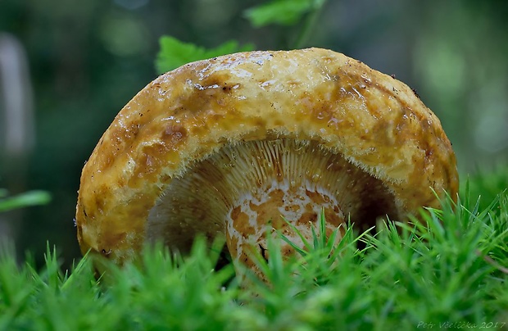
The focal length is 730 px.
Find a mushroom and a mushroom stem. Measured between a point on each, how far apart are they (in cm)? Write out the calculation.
Mushroom: pixel (259, 153), depth ≈ 19.7 cm
Mushroom stem: pixel (274, 216), depth ≈ 19.7 cm
Difference in the image plane ≈ 1.7 cm
Depth difference = 19.7 − 19.7 = 0.0 cm
Distance = √(difference in the image plane² + depth difference²) = √(1.7² + 0.0²) = 1.7 cm
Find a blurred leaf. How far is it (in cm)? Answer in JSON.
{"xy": [191, 52], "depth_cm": 24.9}
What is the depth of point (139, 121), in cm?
19.5
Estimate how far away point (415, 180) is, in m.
0.197
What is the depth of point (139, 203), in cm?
19.6
